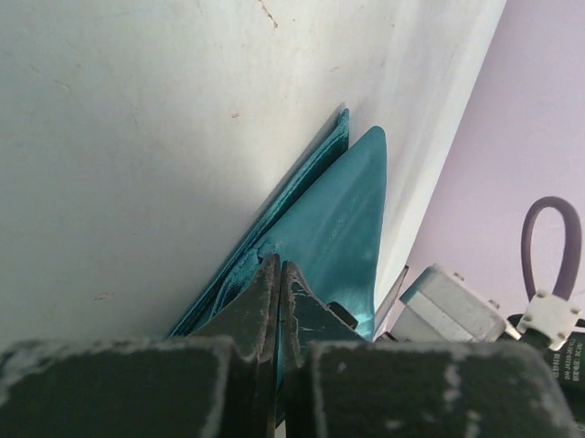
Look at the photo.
The picture puts pixel (58, 181) at a depth of 0.067 metres.
The distance separating the cloth at (335, 228) and pixel (499, 335) is roughly 0.085 metres.
Seen from the camera, the cloth at (335, 228) lies at a depth of 0.191 metres.
Of pixel (94, 260) and pixel (499, 335), the more remote from the camera is pixel (499, 335).
As the crow flies, pixel (58, 181) to pixel (94, 260) is 0.021 metres.
The distance from the camera to pixel (387, 406) is 0.031 metres.
Seen from the camera, pixel (532, 151) lies at a depth of 0.584 metres.
